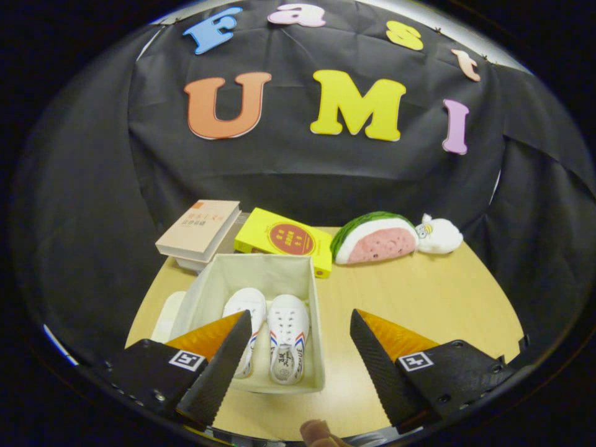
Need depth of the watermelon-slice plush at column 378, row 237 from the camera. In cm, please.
53.0
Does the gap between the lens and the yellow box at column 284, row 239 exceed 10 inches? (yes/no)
Yes.
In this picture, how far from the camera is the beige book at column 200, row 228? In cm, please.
50.5
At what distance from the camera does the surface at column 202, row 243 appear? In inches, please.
17.8
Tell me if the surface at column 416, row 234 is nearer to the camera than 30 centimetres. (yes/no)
No.
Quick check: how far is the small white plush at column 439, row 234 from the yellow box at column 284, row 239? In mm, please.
509
